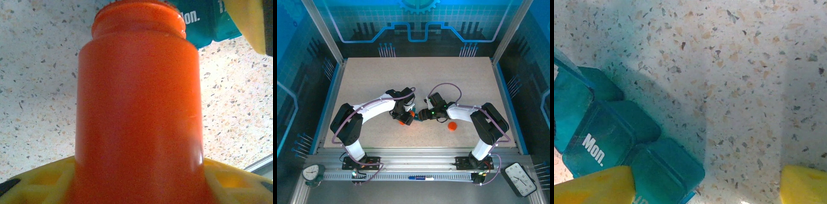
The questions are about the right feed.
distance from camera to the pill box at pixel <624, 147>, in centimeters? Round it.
10 centimeters.
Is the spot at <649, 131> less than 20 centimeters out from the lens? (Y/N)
Y.
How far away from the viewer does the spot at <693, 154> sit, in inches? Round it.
4 inches.
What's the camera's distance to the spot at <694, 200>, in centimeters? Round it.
11 centimeters.
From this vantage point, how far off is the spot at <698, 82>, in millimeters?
107 millimeters.
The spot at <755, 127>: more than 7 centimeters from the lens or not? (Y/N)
Y.
